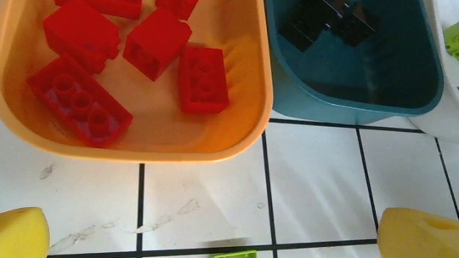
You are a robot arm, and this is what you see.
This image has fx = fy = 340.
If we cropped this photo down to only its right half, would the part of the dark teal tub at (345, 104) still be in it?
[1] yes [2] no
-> 1
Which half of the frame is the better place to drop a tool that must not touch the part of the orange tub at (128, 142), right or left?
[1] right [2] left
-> 1
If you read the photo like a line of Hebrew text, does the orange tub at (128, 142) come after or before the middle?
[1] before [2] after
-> 2
